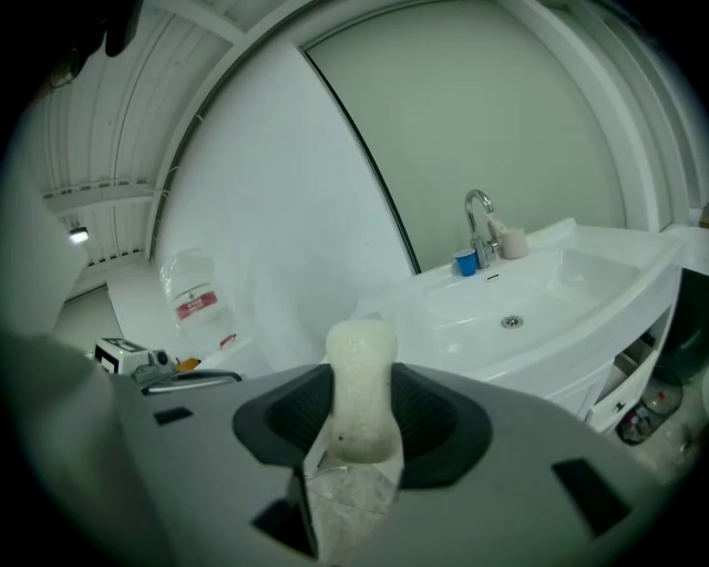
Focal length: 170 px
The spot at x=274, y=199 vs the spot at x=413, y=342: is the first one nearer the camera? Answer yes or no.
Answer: No.
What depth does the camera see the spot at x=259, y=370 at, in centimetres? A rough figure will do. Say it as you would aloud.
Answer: Sixty-nine centimetres.
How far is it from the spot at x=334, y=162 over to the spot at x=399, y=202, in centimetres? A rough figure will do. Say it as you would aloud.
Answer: Thirty-four centimetres.
